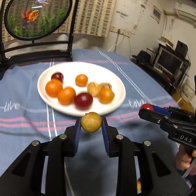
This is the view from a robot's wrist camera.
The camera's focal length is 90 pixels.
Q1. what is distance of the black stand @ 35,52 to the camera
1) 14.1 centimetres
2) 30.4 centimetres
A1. 2)

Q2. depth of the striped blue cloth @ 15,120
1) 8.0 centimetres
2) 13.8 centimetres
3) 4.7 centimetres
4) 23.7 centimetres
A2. 2)

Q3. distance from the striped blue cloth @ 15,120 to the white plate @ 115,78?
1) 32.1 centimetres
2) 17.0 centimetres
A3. 1)

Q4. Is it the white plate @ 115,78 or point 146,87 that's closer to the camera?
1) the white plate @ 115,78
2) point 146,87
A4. 1)

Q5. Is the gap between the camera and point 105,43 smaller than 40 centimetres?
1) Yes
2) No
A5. 2)

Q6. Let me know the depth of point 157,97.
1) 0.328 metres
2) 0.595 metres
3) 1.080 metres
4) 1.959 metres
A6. 1)

